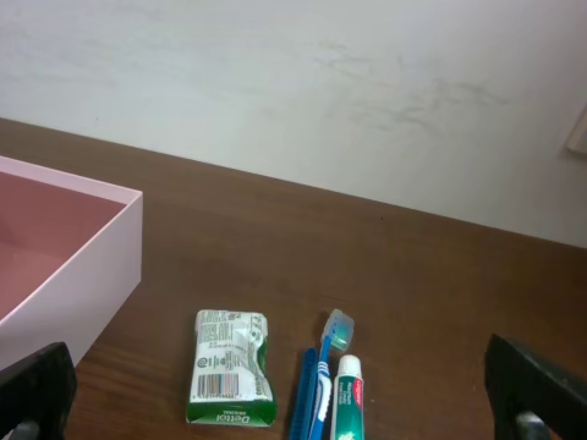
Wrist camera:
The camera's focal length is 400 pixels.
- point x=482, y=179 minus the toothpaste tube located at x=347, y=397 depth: 340 mm
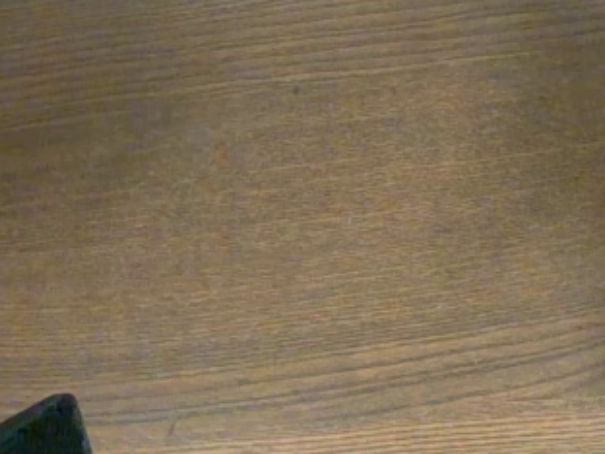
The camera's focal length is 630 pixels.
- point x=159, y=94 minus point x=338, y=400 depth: 53 mm
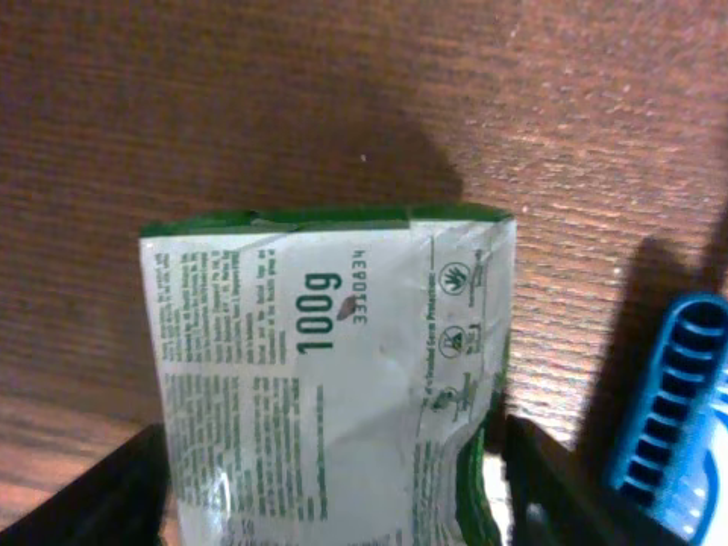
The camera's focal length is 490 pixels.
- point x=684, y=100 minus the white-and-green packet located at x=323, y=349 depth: 29 mm
